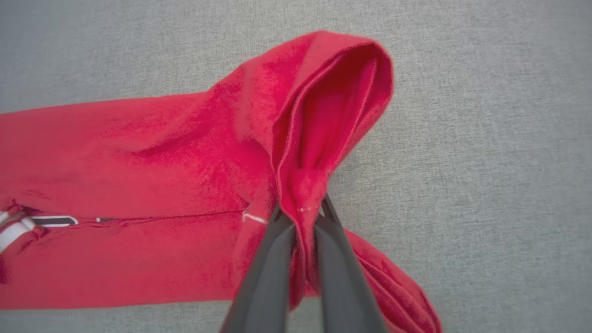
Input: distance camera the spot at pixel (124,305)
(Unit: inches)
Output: 6.0 inches.
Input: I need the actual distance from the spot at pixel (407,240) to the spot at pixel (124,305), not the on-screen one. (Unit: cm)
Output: 19.5 centimeters.
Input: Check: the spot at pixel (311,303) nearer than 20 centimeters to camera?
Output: Yes.
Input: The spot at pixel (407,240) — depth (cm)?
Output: 13.6 centimeters.
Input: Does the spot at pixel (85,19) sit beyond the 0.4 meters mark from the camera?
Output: No.
